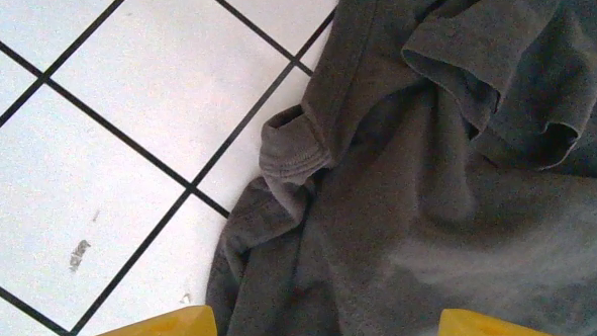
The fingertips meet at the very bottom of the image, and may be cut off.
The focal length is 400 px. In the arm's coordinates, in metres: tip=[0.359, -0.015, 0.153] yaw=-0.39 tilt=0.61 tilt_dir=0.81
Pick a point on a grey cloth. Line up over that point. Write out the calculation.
Grey cloth: pixel (457, 164)
Going straight down, the gripper lands at: (266, 267)
Offset right in the image: about 0.110 m
Offset up in the image: about 0.059 m
Image right, in the arm's axes = (cos(yaw), sin(yaw)) = (cos(-0.39), sin(-0.39)) = (0.925, -0.380)
Image up, in the arm's axes = (-sin(yaw), cos(yaw)) = (0.380, 0.925)
Move = offset right * image right + offset up * image up = 0.110 * (0.925, -0.380) + 0.059 * (0.380, 0.925) = (0.124, 0.013) m
Target = tip + move = (0.359, -0.015) + (0.124, 0.013) = (0.483, -0.002) m
Length of the move = sqrt(0.124^2 + 0.013^2) = 0.125 m
Lined up to begin with (within 0.02 m)? 0.125 >= 0.02, so no
